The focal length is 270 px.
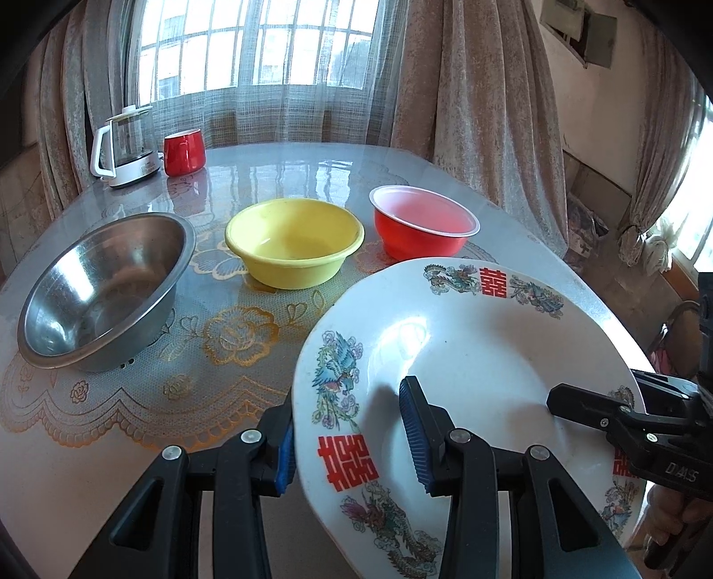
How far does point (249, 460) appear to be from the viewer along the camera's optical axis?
0.212 feet

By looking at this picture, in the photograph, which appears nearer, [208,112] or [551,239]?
[208,112]

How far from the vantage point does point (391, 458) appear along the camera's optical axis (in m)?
0.106

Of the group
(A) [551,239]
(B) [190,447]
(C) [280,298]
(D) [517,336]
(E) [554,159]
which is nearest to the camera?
(B) [190,447]

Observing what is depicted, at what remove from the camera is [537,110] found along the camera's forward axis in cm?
72.5

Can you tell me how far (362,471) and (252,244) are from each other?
213mm

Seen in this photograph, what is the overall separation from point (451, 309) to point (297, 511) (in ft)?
0.474

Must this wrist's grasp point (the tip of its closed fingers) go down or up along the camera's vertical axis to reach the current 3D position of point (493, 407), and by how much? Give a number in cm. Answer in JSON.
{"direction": "down", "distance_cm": 2.0}

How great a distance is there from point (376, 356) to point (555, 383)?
0.402ft

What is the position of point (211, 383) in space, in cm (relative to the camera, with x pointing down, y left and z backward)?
(4.6, 9.0, -15.0)

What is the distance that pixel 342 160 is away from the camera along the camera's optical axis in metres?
0.537

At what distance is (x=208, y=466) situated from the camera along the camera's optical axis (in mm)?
62

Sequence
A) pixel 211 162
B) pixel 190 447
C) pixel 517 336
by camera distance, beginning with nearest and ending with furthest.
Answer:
pixel 190 447 → pixel 517 336 → pixel 211 162

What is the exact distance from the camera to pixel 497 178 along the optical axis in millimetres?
794

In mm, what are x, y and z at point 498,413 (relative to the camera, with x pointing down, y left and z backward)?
(58, -82, -131)

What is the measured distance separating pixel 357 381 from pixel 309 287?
0.406 feet

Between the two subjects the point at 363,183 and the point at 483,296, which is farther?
the point at 363,183

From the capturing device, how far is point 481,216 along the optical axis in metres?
0.414

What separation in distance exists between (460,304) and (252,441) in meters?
0.140

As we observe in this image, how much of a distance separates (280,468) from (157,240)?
0.221 meters

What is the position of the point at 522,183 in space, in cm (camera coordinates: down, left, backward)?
(-54.4, -71.9, -91.3)

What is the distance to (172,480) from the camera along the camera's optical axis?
5.0cm

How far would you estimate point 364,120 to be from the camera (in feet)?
2.829

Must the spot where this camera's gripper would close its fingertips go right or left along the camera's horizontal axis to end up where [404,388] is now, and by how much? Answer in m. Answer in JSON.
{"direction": "right", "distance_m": 0.021}

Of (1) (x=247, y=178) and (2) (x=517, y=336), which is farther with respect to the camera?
(1) (x=247, y=178)

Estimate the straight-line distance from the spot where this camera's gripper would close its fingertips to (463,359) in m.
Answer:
0.069

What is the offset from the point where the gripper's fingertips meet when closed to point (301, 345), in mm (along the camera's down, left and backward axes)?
(-11, 36, -52)
